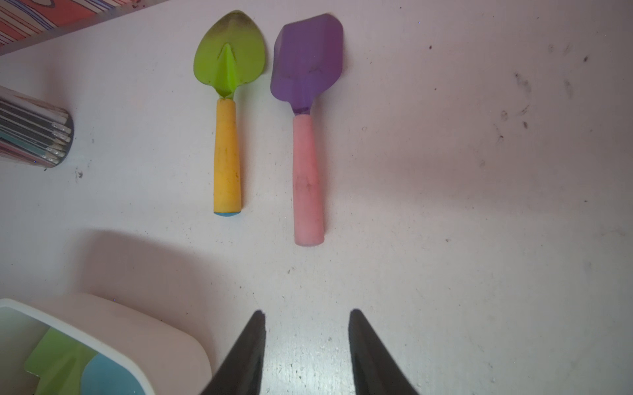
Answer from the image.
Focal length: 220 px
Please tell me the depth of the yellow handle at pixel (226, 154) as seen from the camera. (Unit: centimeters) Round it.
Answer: 21 cm
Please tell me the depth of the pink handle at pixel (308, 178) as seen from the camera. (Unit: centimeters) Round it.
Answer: 18 cm
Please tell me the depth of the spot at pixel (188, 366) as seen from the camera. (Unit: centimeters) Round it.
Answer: 19 cm
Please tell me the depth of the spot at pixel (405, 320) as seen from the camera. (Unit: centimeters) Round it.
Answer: 17 cm
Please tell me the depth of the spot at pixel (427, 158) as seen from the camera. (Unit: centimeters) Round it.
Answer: 18 cm
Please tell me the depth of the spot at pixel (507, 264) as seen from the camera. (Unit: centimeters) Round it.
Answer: 16 cm
